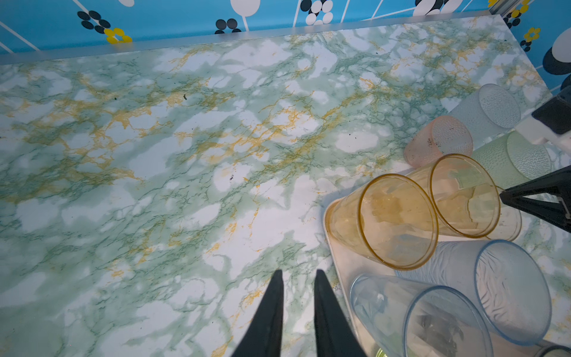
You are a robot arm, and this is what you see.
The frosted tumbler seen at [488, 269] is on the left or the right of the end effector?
right
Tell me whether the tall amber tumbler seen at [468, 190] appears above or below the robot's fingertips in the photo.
above
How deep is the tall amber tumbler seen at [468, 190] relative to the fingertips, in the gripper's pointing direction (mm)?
around 139 millimetres
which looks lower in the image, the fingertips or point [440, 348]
point [440, 348]
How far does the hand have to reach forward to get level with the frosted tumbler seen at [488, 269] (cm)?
around 9.9 centimetres
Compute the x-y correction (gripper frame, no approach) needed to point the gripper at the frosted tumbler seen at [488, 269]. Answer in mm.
232 millimetres to the right; 127 millimetres down
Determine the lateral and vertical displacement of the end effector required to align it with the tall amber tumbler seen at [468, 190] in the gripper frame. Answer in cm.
20.7 centimetres to the right; 4.6 centimetres down
